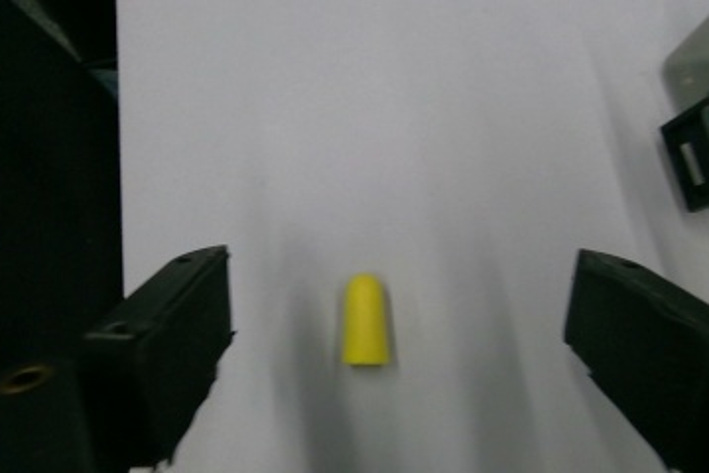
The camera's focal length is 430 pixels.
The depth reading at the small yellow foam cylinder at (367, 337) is 111 mm.
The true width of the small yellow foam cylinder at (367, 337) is 11 mm.
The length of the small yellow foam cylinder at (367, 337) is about 23 mm.
